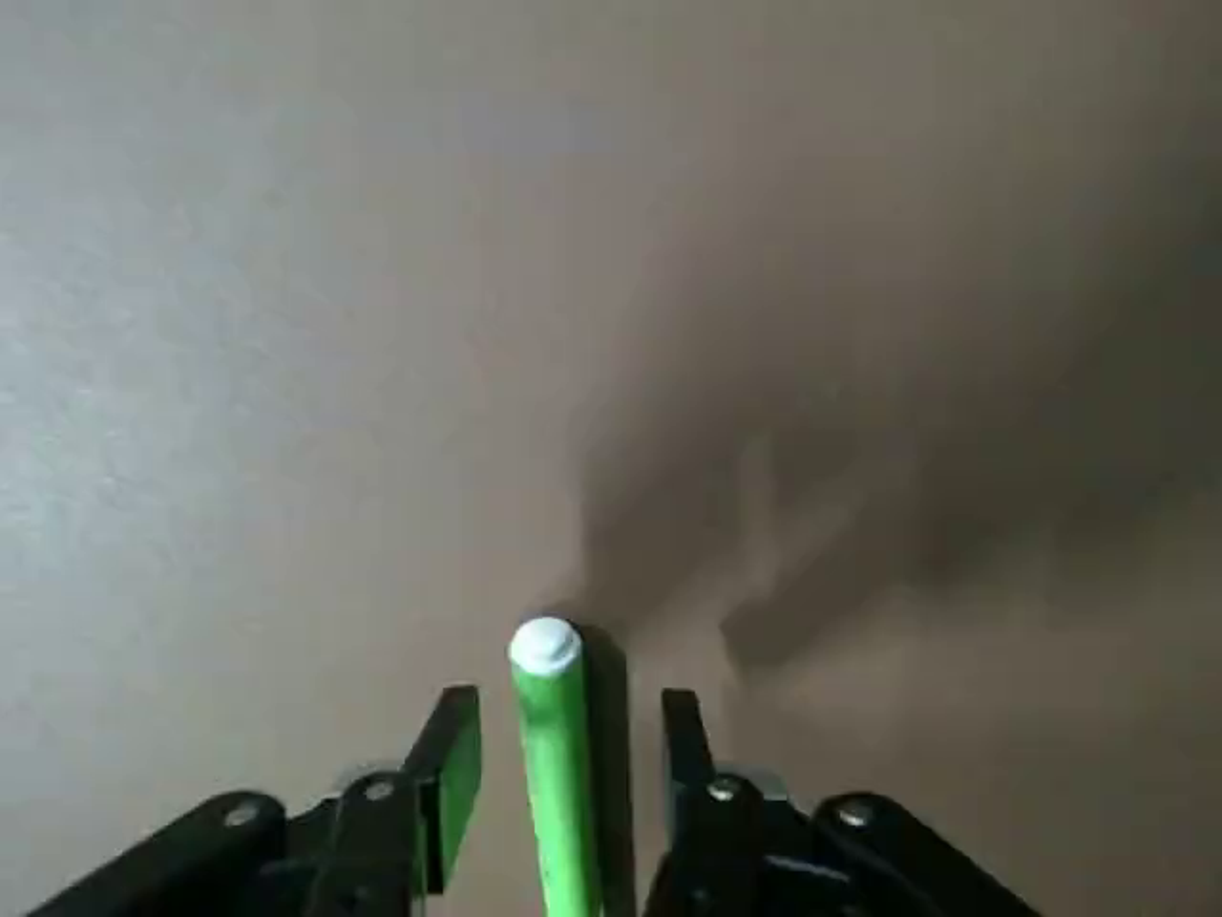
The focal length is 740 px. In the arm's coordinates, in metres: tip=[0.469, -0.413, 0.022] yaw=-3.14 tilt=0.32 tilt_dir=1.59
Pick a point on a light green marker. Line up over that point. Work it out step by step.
Light green marker: pixel (558, 765)
Spot straight below the gripper: (574, 701)
Gap right in the image ≈ -0.004 m
Gap up in the image ≈ -0.018 m
Image right, in the arm's axes = (cos(yaw), sin(yaw)) = (cos(-3.14), sin(-3.14)) = (-1.000, -0.002)
Image up, in the arm's axes = (-sin(yaw), cos(yaw)) = (0.002, -1.000)
Move = gap right * image right + gap up * image up = -0.004 * (-1.000, -0.002) + (-0.018) * (0.002, -1.000) = (0.004, 0.018) m
Goal = tip + move = (0.469, -0.413) + (0.004, 0.018) = (0.473, -0.395) m
Distance to move = sqrt(0.004^2 + 0.018^2) = 0.018 m
Lined up before the move (within 0.02 m)? 0.018 < 0.02, so yes
